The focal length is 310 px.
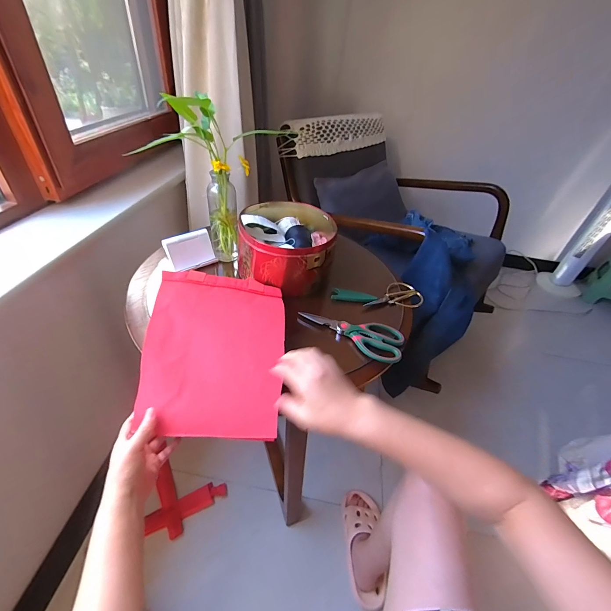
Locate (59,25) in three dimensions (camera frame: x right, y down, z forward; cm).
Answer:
(-75.1, -85.7, 94.1)

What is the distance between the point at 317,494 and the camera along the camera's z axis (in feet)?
2.89

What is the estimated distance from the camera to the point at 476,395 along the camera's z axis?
126.2cm

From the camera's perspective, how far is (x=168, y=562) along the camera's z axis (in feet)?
2.45

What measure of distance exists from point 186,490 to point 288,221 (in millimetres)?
808

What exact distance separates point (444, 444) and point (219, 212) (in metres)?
0.57

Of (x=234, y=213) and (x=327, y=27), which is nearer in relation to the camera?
(x=234, y=213)

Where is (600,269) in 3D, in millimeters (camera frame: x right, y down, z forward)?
(1822, -224, 1901)

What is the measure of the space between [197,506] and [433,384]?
807 mm

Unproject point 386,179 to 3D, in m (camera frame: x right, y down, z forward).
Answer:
(0.349, -0.539, 1.321)

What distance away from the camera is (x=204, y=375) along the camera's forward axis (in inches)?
18.15

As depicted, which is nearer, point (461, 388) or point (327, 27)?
point (461, 388)

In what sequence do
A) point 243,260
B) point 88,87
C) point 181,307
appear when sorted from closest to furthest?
point 181,307 → point 243,260 → point 88,87

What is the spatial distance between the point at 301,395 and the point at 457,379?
111.2cm

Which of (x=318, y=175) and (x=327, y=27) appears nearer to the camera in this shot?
(x=318, y=175)

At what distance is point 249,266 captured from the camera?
0.61 m

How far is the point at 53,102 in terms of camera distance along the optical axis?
60.4 cm

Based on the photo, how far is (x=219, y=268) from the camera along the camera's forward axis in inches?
28.83

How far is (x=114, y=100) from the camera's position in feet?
3.64

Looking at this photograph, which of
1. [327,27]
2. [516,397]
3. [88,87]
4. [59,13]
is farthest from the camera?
[327,27]

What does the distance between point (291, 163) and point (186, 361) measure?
2.807 feet

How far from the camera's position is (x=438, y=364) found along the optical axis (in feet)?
4.20

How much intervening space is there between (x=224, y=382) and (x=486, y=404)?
1201 millimetres
